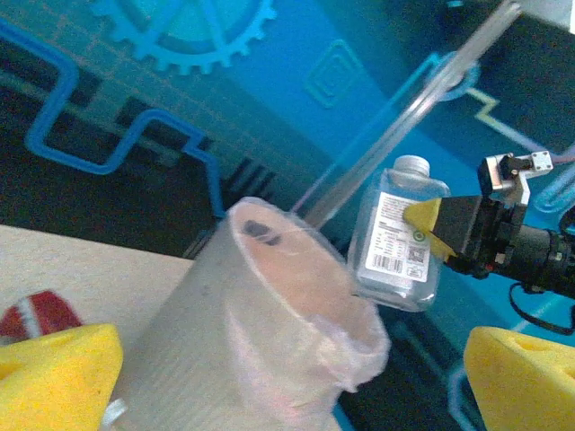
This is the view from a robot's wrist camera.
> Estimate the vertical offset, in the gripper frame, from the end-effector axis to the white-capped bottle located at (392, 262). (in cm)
Down 12.8cm
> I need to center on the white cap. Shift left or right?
Right
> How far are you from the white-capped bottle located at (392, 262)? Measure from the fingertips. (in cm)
27.6cm
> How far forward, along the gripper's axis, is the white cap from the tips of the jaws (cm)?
30.5cm
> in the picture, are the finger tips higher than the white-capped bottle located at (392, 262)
No
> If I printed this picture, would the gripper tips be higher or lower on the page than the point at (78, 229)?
Lower
